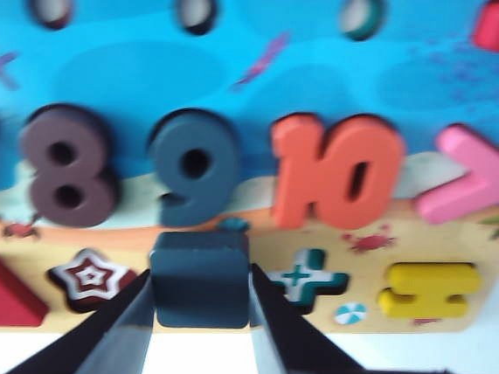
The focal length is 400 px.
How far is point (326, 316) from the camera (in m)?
0.17
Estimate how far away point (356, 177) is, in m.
0.13
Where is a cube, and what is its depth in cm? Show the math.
Position in the image: (200, 278)
Edge pixels: (199, 232), (199, 327)
Apparent size = 327 - 232 = 95 px
Real size: about 3.3 cm
Depth = focal length * real size / apparent size = 400 * 3.3 / 95 = 13.9 cm
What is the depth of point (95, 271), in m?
0.16
